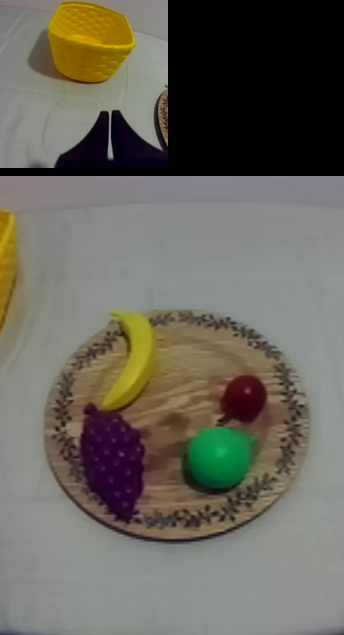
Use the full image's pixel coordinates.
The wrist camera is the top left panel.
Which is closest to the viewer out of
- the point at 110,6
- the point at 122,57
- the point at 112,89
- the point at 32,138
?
the point at 32,138

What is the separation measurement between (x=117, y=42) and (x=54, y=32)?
201 mm

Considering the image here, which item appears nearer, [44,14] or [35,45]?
[35,45]

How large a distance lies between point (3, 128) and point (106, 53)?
0.243 meters

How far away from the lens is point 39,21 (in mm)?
593

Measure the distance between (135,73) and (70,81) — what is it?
0.639 feet

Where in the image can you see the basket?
(90,41)

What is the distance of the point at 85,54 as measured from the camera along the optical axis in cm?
33.7

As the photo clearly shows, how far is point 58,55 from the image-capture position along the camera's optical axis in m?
0.365

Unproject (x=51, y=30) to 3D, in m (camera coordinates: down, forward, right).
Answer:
(-0.108, 0.333, -0.067)

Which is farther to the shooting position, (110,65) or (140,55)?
(140,55)

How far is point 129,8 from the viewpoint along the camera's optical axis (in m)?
0.603

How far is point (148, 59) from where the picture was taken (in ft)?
1.797

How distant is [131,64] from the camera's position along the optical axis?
1.660 feet

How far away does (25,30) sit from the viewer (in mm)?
539

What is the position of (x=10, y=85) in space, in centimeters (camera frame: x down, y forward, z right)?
(0.3, 36.2, -16.5)

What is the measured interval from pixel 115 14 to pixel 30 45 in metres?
0.267

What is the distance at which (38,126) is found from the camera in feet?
0.996
